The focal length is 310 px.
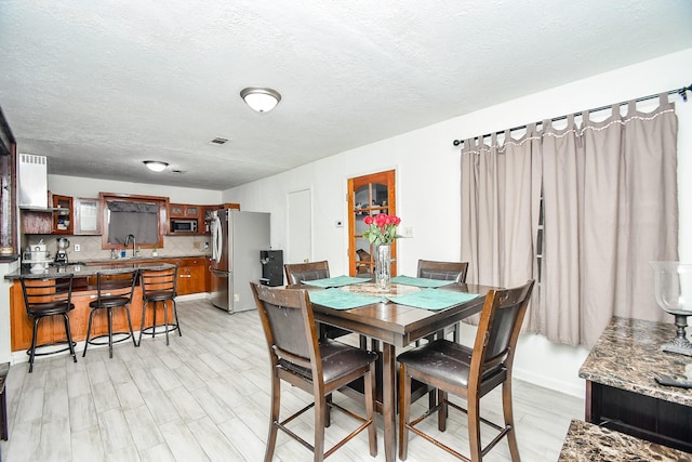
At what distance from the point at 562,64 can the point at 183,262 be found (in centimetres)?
639

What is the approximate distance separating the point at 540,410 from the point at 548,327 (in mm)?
617

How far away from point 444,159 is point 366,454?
2633 mm

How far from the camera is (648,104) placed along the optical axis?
2.09 meters

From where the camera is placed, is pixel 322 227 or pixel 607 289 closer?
pixel 607 289

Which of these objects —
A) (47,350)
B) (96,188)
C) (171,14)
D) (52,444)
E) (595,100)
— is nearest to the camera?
(171,14)

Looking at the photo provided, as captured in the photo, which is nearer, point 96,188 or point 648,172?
point 648,172

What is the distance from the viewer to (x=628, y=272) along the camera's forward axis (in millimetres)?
2133

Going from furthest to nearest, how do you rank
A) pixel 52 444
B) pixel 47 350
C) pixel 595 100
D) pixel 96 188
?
pixel 96 188 → pixel 47 350 → pixel 595 100 → pixel 52 444

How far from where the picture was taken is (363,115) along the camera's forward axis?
3029 millimetres

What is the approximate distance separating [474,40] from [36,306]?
14.5 feet

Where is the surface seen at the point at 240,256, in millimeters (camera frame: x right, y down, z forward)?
(-1793, 441, 5242)

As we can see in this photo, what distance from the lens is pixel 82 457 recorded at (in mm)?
1794

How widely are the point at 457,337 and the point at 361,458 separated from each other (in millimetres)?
1012

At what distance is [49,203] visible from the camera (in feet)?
15.7

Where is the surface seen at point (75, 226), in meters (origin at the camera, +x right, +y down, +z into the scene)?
(-4.65, -0.07, 5.30)

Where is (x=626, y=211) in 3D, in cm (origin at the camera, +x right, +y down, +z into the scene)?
(194, -13, 213)

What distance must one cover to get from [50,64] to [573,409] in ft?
14.1

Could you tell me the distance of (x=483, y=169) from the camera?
9.25 feet

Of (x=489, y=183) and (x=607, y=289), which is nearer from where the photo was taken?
(x=607, y=289)

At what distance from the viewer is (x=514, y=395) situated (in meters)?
2.43

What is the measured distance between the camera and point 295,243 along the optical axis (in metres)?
5.20

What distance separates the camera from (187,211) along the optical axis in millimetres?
6629
